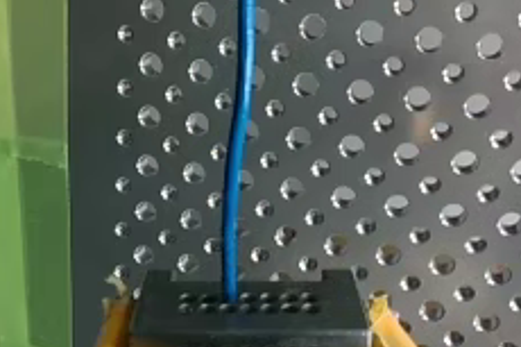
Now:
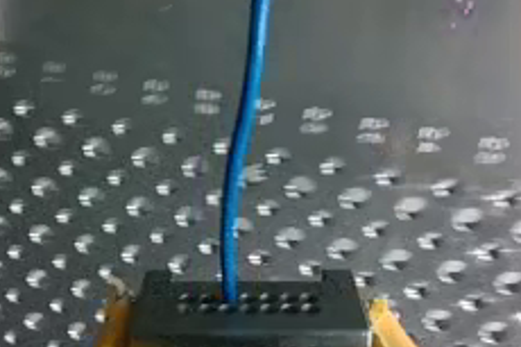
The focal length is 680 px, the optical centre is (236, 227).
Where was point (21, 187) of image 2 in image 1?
[336, 89]
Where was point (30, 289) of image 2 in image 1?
[335, 206]
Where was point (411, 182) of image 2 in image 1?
out of view
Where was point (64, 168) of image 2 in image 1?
[391, 64]
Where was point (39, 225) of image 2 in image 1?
[353, 132]
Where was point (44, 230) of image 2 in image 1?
[358, 137]
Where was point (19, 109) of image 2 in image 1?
out of view
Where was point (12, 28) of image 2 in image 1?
out of view
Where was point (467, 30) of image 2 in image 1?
out of view
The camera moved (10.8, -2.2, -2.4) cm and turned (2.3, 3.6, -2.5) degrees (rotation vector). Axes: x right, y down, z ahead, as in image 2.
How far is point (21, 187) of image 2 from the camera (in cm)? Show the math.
Match in image 1: (336, 89)
Lens distortion: small
With the camera's turn undone = (336, 89) rotated by (-2.3, -3.6, 2.5) degrees = (297, 122)
Parallax in x = 297 − 21 = 276 px
Pixels from centre = 297 − 236 = 61 px
Depth = (focal length × move right − pixels from centre × move ahead) / parallax = (680 × 10.8 − 61 × (-2.4)) / 276 = (7344 − (-146.4)) / 276 = 7490.4 / 276 = 27.1 cm
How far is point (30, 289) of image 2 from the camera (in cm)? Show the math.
Match in image 1: (335, 206)
Lens distortion: small
With the camera's turn undone = (335, 206) rotated by (-2.3, -3.6, 2.5) degrees = (292, 237)
Parallax in x = 292 − 30 = 262 px
Pixels from centre = 292 − 236 = 56 px
Depth = (focal length × move right − pixels from centre × move ahead) / parallax = (680 × 10.8 − 56 × (-2.4)) / 262 = (7344 − (-134.4)) / 262 = 7478.4 / 262 = 28.5 cm
